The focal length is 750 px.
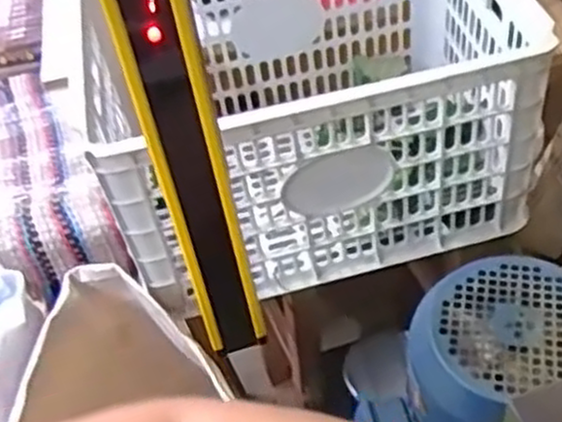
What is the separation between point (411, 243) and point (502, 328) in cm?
26.0

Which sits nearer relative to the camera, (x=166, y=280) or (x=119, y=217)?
(x=119, y=217)

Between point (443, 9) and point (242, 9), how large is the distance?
278 millimetres

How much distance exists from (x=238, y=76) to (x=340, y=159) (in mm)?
355

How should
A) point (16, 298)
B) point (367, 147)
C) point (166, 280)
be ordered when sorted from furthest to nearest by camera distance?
point (16, 298), point (166, 280), point (367, 147)

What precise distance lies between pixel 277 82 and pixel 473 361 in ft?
1.90

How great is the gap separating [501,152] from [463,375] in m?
0.29

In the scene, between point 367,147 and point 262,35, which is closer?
point 367,147

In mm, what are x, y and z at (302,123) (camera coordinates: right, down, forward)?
(21, -85, 731)

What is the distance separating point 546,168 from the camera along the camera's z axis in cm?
103.7

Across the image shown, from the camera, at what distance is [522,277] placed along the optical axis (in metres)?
0.71

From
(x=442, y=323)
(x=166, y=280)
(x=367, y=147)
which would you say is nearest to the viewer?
(x=442, y=323)

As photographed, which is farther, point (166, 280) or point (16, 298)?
point (16, 298)

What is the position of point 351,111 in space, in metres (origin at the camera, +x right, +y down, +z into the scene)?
(0.070, -0.098, 0.733)

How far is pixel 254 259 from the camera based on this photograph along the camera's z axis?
0.89 m

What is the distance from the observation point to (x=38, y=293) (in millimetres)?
1103

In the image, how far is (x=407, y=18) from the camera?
108.0 cm

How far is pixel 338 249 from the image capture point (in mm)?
922

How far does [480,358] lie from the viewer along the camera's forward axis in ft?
2.14

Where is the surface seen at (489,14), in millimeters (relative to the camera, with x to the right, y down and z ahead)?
(255, -240, 898)

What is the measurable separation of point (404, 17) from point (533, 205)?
0.33 m

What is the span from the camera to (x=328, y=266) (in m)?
0.92

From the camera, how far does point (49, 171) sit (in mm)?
1175
